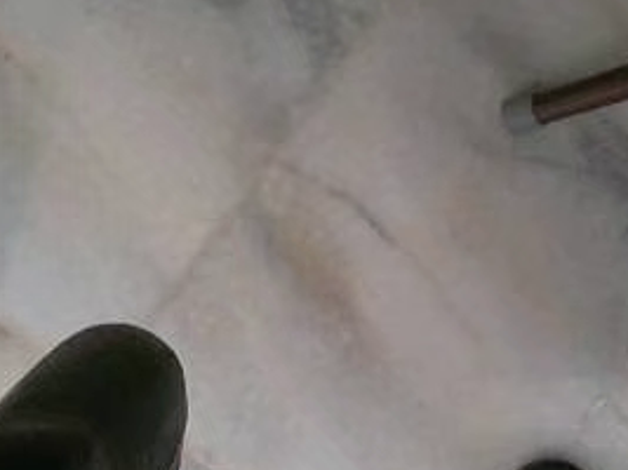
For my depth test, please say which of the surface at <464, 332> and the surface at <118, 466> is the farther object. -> surface at <464, 332>
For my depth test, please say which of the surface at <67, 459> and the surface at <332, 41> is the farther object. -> surface at <332, 41>
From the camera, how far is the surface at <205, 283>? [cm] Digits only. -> 65.3
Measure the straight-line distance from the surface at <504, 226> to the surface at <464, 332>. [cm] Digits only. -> 7.5
